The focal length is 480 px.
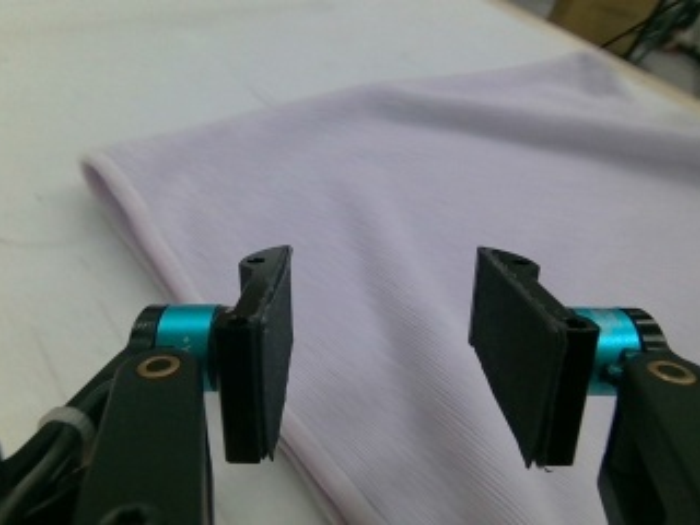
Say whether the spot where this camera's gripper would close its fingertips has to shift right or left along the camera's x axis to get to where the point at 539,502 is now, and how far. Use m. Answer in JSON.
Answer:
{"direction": "right", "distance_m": 0.049}

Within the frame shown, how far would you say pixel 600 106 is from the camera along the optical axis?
34.8 cm

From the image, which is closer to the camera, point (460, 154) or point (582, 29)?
point (460, 154)

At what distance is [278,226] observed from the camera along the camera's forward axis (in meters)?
0.194

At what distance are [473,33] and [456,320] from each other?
321mm

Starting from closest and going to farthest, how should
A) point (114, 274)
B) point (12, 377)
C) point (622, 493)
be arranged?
point (622, 493), point (12, 377), point (114, 274)

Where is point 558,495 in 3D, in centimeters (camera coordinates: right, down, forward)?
(6.2, 7.0, 14.3)

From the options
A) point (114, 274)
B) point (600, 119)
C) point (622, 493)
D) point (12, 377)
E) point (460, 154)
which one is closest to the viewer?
point (622, 493)

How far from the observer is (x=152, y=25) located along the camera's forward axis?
0.958 feet

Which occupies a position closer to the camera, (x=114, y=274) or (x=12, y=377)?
(x=12, y=377)

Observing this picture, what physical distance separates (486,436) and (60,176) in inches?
7.36

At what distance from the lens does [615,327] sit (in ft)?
0.255

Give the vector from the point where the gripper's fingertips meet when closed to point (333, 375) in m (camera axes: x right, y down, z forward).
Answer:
(-0.012, 0.029, 0.040)

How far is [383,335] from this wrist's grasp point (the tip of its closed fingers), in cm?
5.8

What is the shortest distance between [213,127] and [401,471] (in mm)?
174

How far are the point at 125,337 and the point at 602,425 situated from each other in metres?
0.160

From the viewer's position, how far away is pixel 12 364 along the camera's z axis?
0.434ft

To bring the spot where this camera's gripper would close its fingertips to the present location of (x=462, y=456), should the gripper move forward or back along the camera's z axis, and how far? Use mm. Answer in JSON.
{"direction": "forward", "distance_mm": 31}

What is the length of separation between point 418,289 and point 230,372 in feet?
0.408

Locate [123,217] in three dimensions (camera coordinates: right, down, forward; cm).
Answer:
(-8.5, -1.7, 17.5)

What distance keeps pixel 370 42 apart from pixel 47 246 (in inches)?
10.53

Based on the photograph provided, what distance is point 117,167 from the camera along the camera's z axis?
0.615 ft

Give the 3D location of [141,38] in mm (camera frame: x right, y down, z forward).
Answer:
(-124, -134, 278)

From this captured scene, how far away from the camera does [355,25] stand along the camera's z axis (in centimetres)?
36.2

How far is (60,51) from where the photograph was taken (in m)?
0.249

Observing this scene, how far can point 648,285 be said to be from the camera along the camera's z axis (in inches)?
8.74
